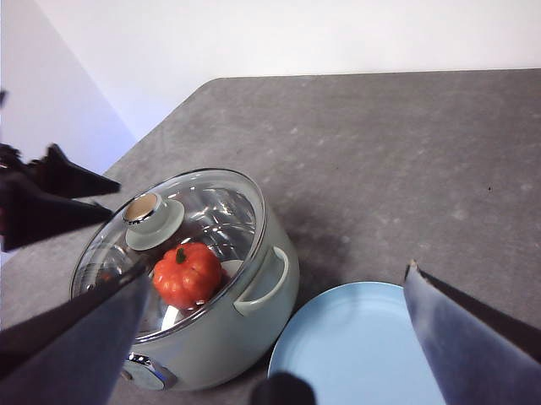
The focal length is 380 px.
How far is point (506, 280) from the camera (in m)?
0.404
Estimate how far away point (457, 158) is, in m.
0.544
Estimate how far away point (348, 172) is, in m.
0.604
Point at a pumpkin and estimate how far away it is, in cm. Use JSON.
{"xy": [187, 273], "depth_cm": 43.0}
